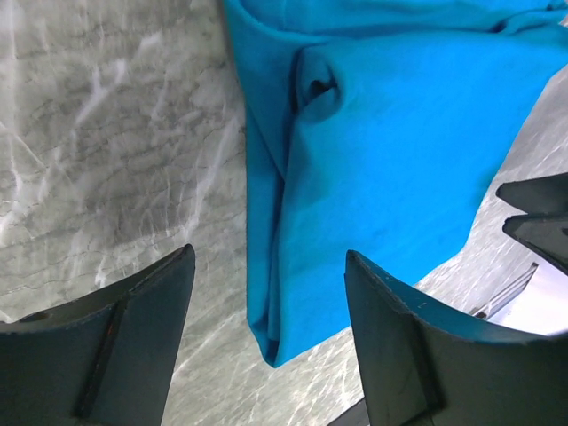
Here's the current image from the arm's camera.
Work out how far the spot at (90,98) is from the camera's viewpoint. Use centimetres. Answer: 11.6 centimetres.
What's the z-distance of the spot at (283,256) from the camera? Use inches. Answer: 7.0 inches.
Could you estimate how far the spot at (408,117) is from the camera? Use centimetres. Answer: 17.7 centimetres.
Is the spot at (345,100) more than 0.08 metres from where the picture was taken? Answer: Yes.
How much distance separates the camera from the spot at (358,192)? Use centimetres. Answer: 18.8 centimetres.
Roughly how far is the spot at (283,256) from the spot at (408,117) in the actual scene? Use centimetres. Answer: 9.6 centimetres.
